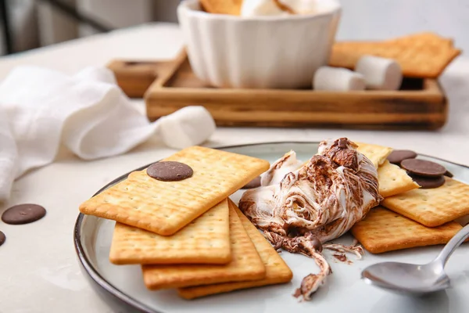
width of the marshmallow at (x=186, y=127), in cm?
2.1 cm

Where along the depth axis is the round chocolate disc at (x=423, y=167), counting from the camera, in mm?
423 mm

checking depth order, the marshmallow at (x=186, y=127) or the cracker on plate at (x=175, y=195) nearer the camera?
the cracker on plate

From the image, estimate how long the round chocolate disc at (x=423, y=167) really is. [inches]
0.8 in

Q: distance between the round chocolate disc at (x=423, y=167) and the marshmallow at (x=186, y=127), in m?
0.147 m

